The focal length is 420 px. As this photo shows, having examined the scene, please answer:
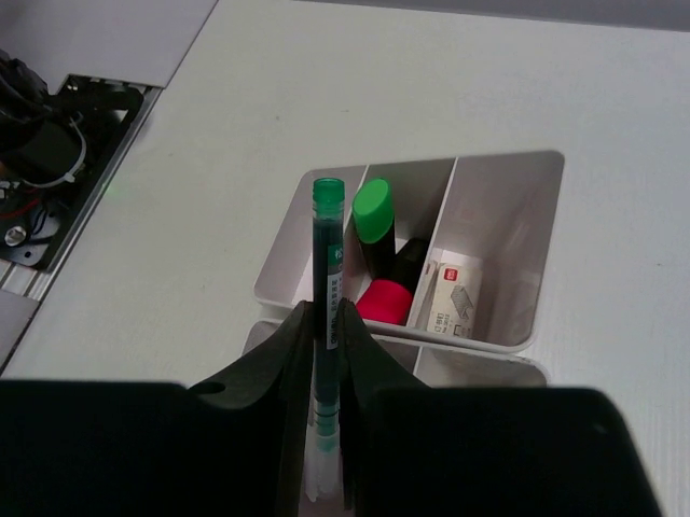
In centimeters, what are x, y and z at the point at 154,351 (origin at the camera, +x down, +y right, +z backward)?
(6.6, -14.5, -32.0)

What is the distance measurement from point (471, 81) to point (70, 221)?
0.380 metres

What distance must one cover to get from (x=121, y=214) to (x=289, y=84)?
0.648 feet

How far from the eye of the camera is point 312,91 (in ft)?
1.305

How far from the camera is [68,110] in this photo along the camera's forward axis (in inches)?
14.76

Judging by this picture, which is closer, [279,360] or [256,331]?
[279,360]

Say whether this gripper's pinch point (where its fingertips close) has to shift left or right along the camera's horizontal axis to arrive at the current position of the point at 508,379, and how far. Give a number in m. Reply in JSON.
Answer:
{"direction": "right", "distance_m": 0.073}

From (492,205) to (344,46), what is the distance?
0.264 metres

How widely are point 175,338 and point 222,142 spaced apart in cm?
18.3

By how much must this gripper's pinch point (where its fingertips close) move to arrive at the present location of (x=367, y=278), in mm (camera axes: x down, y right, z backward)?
(-7, 21, -144)

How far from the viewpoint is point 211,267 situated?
0.341 metres

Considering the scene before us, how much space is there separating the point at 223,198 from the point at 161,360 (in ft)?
0.466

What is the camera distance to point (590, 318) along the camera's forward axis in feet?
0.933

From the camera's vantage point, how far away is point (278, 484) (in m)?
0.074

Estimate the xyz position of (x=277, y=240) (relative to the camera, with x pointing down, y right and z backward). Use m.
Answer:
(-0.015, -0.043, -0.268)

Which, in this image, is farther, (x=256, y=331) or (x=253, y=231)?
(x=253, y=231)

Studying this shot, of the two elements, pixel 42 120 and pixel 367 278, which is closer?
pixel 367 278

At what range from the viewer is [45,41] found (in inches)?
18.95

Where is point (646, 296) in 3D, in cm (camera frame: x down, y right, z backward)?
(2.2, 20.5, -28.4)

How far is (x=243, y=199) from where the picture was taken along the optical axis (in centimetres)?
36.2

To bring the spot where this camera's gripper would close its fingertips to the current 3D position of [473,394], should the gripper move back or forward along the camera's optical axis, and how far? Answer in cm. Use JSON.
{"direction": "back", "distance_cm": 11.6}

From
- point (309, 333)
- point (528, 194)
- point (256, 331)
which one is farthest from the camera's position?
point (256, 331)

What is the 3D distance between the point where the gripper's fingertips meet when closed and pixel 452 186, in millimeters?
104

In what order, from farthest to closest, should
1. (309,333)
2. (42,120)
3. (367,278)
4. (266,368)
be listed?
(42,120), (367,278), (309,333), (266,368)

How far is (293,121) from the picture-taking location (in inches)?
15.22

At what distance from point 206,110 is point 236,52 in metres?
0.077

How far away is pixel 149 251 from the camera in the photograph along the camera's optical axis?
0.355 m
